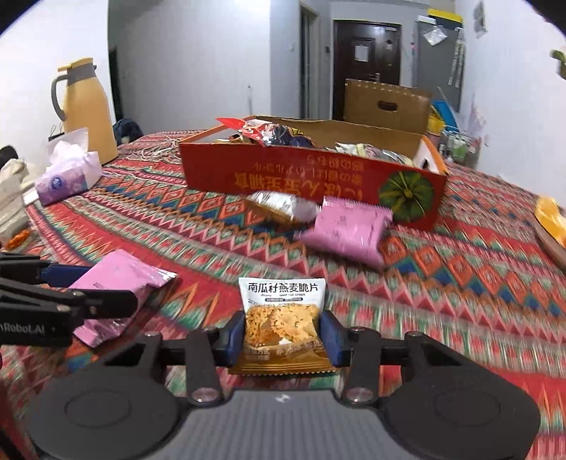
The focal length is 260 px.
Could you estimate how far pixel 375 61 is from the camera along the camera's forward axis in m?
3.34

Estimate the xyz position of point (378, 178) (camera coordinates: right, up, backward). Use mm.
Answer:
(94, 77, -242)

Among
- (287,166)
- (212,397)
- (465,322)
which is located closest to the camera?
(212,397)

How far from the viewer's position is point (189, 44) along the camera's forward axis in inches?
90.47

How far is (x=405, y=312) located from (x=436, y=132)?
2490mm

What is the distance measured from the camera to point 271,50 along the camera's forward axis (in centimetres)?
214.7

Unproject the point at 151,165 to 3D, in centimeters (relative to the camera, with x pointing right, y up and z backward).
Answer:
(-26.0, 17.6, -44.8)

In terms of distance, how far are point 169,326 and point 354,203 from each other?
20.8cm

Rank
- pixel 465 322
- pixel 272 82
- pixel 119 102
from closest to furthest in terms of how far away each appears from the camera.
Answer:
pixel 465 322, pixel 272 82, pixel 119 102

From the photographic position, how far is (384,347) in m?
0.08

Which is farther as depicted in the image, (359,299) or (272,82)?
(272,82)

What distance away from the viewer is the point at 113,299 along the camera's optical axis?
0.14 meters

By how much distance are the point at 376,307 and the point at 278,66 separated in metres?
3.06

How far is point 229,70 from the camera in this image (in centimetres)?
238.3

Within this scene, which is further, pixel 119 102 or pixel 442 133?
pixel 119 102

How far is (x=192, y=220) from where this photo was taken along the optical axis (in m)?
0.28

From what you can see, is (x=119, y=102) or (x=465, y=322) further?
(x=119, y=102)

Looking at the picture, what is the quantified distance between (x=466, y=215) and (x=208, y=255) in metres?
0.32

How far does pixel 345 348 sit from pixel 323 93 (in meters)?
4.70

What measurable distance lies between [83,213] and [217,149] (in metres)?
0.24

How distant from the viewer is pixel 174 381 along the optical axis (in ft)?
0.44

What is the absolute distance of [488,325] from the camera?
155mm

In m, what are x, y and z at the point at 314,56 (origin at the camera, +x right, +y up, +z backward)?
(0.456, 3.014, -3.120)
